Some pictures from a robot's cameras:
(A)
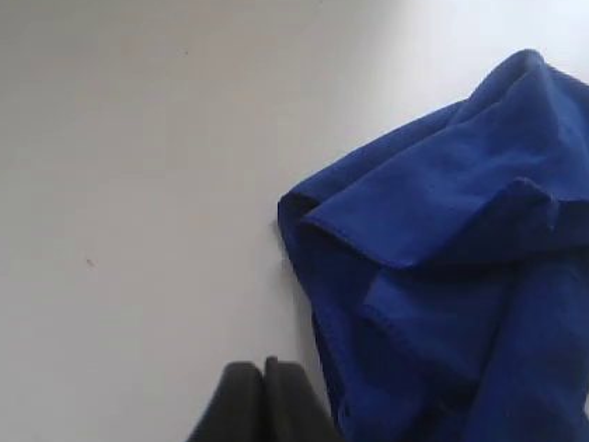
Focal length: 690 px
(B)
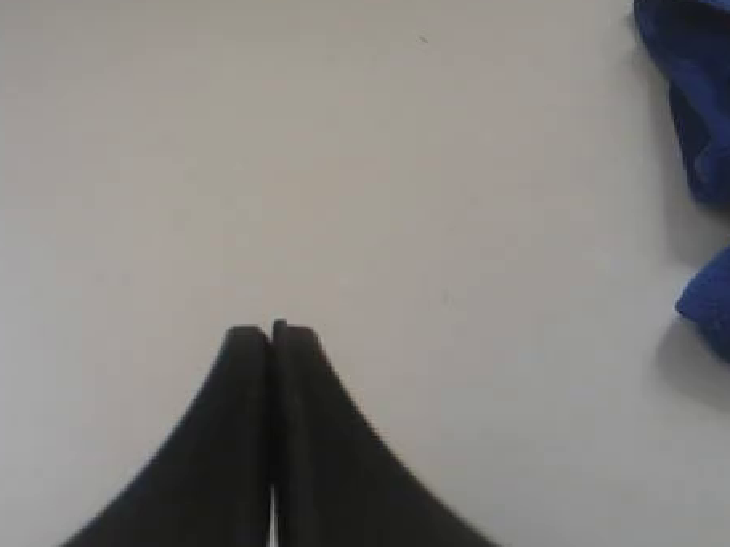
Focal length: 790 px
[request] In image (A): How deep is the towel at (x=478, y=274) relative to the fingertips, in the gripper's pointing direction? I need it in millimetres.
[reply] 206 mm
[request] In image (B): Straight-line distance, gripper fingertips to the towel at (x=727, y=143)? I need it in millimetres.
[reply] 232 mm
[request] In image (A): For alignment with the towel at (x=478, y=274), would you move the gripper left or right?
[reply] right
